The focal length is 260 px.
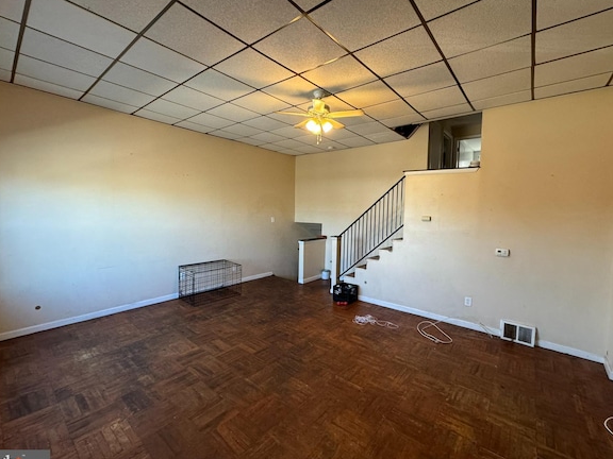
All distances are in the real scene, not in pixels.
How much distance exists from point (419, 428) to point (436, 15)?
3.07 m

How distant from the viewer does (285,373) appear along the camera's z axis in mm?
2748

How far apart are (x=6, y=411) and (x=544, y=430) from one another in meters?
4.29

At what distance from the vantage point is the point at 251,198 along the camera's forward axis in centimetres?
599

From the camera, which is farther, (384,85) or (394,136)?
(394,136)

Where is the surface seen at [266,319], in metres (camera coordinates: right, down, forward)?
(-0.61, 1.36, 4.05)

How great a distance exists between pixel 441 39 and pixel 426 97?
1.18 metres

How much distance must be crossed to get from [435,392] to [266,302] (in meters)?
2.99

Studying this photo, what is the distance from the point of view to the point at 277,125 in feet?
14.4

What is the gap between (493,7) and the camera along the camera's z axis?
173 centimetres

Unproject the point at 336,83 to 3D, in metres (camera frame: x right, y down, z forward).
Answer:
(0.33, -1.61, 2.85)

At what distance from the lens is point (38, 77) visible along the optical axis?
9.55 ft

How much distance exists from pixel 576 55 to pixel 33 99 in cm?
586

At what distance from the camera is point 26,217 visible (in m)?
3.33

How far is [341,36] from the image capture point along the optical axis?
2.06 meters

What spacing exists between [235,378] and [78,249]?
3.00 metres

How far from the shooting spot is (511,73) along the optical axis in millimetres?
2605

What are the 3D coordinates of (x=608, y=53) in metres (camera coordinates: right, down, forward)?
(2.59, -1.52, 2.21)

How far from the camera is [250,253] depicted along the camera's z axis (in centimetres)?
608

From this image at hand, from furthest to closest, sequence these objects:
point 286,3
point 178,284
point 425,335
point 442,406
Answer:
1. point 178,284
2. point 425,335
3. point 442,406
4. point 286,3

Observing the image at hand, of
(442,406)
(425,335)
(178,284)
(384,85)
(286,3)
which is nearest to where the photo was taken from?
(286,3)

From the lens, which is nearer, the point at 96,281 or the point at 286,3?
the point at 286,3

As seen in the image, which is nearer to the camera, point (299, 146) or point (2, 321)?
point (2, 321)
